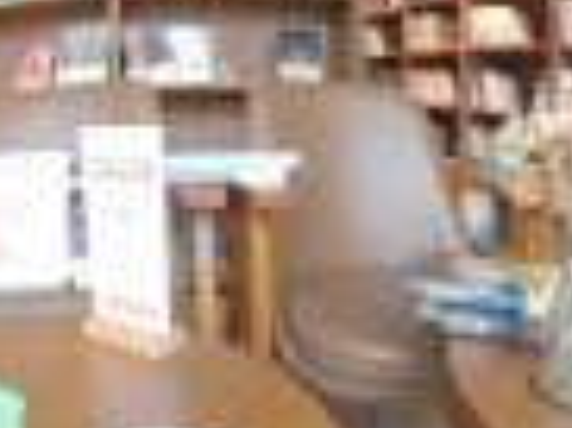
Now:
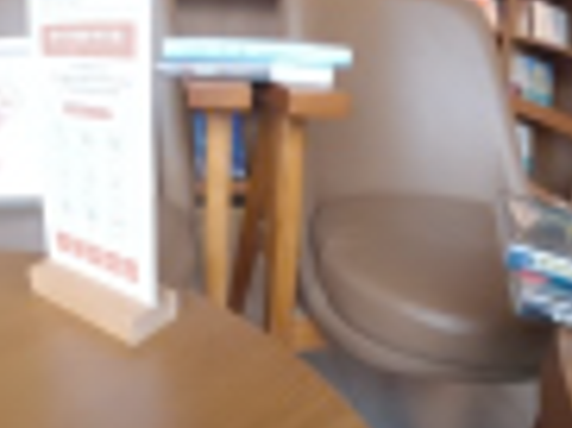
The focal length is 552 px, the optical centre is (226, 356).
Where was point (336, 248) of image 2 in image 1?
[300, 310]
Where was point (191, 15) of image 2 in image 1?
[175, 121]
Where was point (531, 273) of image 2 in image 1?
[427, 300]
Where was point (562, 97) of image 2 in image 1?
hidden
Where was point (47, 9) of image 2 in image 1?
[93, 146]
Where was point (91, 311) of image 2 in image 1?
[128, 342]
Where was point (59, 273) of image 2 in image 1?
[103, 321]
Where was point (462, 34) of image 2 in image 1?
[400, 123]
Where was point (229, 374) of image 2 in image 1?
[218, 370]
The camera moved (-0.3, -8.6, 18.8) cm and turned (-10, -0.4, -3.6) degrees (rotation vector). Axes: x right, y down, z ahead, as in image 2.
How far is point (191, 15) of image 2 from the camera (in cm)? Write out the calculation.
Same point in image 1: (175, 121)
Lens distortion: too large to triangulate
Depth ≈ 170.8 cm
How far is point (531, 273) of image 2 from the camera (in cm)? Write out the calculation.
Same point in image 1: (427, 300)
Lens distortion: too large to triangulate
Depth ≈ 38.6 cm
